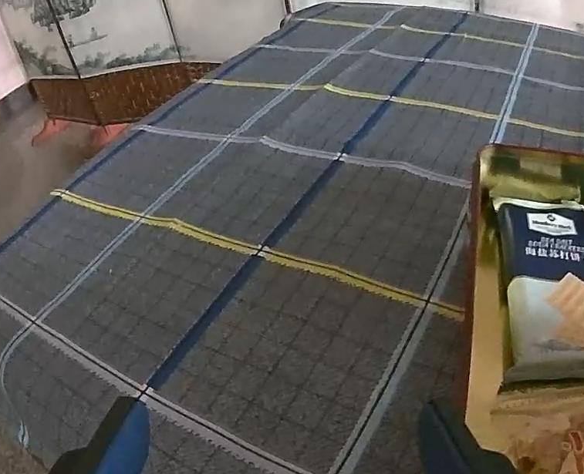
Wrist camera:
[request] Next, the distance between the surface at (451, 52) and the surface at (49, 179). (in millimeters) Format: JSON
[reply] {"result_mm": 1767}
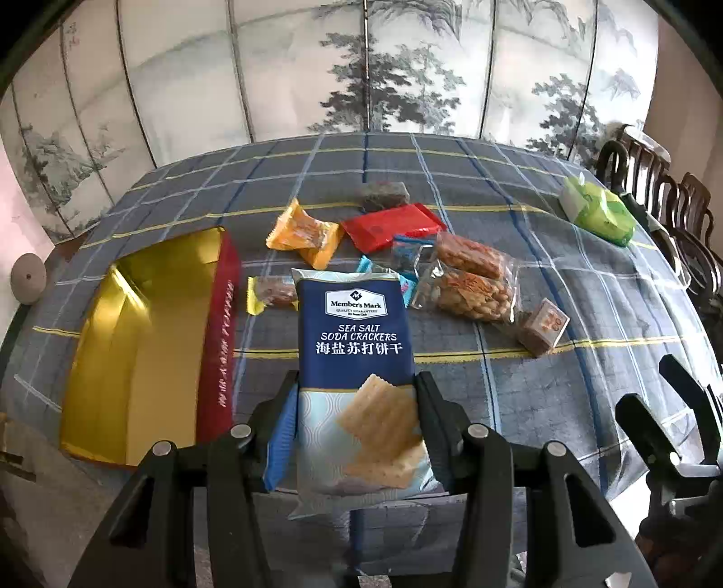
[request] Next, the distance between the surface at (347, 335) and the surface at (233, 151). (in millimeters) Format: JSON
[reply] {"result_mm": 648}
